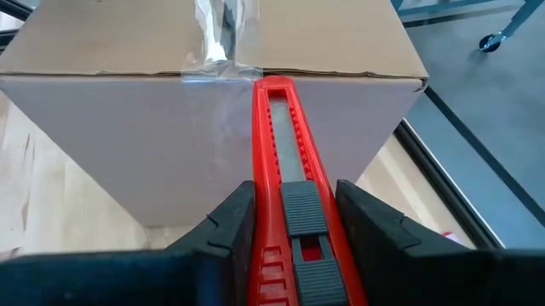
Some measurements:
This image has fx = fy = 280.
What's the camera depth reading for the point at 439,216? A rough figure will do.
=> About 411 mm.
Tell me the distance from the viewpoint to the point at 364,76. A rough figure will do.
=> About 172 mm.
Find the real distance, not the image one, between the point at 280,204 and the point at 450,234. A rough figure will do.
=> About 410 mm.
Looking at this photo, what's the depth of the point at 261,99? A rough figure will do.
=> About 126 mm.
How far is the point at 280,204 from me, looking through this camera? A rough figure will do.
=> About 89 mm.
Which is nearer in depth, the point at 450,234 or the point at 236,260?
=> The point at 236,260.
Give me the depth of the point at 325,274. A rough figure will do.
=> About 72 mm.
